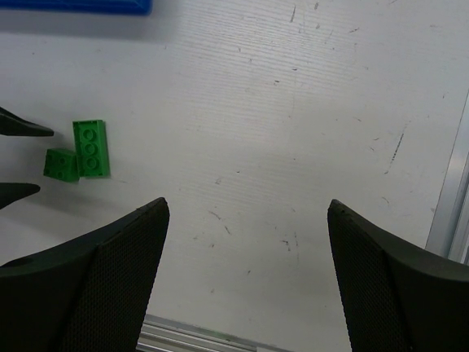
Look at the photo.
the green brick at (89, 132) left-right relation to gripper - Left.
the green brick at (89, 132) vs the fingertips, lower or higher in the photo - Higher.
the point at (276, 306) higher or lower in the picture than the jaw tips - Lower.
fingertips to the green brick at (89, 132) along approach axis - 178 millimetres.
